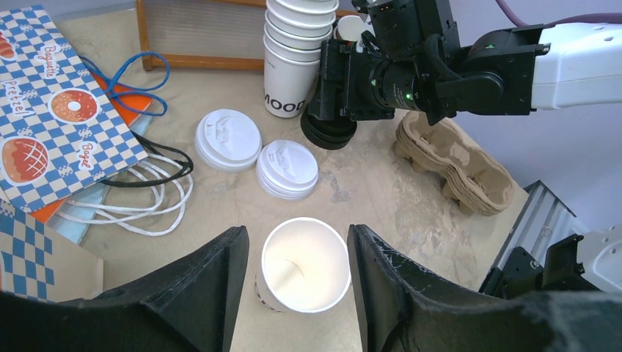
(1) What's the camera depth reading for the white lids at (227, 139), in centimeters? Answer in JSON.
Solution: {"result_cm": 42.1}
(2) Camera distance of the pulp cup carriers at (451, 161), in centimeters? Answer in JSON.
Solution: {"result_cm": 49.6}
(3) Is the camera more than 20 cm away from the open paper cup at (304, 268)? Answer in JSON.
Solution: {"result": true}
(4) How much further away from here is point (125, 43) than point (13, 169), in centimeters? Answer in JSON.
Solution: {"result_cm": 15.7}
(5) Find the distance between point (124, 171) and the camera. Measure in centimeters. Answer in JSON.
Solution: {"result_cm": 37.8}
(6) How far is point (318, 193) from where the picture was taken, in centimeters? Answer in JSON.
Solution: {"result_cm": 46.2}
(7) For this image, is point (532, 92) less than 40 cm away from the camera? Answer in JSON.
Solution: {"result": true}
